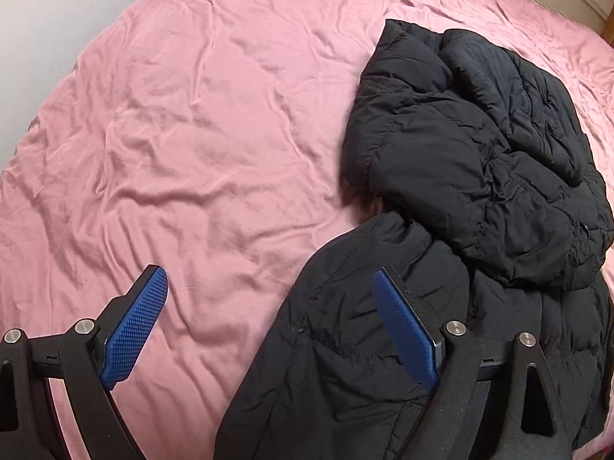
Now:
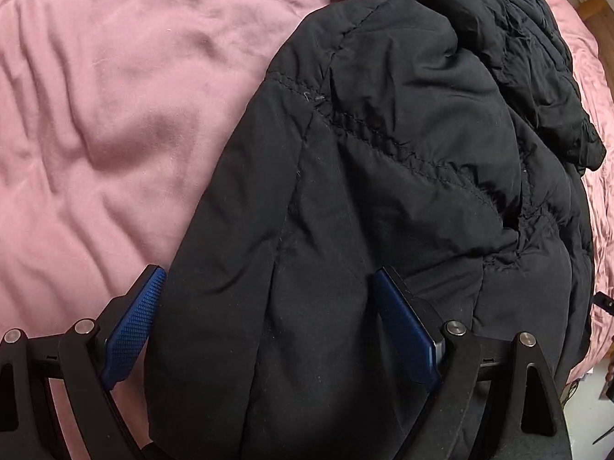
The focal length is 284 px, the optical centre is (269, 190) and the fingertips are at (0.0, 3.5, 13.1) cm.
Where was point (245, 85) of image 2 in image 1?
[273, 304]
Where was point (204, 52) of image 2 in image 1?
[250, 285]
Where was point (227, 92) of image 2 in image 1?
[262, 311]
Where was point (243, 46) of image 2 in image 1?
[272, 278]
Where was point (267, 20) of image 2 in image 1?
[286, 259]
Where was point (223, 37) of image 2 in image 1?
[259, 276]
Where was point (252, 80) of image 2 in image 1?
[279, 299]
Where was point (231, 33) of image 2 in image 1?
[264, 272]
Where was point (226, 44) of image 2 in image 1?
[262, 279]
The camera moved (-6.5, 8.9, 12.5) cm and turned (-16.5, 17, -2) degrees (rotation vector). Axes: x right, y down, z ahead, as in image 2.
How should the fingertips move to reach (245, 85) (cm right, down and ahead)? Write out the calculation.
Match in image 1: (273, 304)
Lens distortion: too large to triangulate
Estimated depth ≈ 14.0 cm
Right of the camera ≈ -1.3 cm
Down from the camera ≈ -5.5 cm
From the fingertips = (right, down, depth) - fingertips = (-1.3, -5.5, 14.0) - (0.0, 3.5, 13.1) = (-1.3, -9.0, 0.9) cm
Between the fingers? no
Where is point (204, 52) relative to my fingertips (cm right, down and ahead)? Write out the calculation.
Match in image 1: (250, 285)
Lens distortion: too large to triangulate
Estimated depth ≈ 13.6 cm
Right of the camera ≈ -3.5 cm
Down from the camera ≈ -7.4 cm
From the fingertips = (right, down, depth) - fingertips = (-3.5, -7.4, 13.6) - (0.0, 3.5, 13.1) = (-3.5, -10.9, 0.5) cm
Between the fingers? no
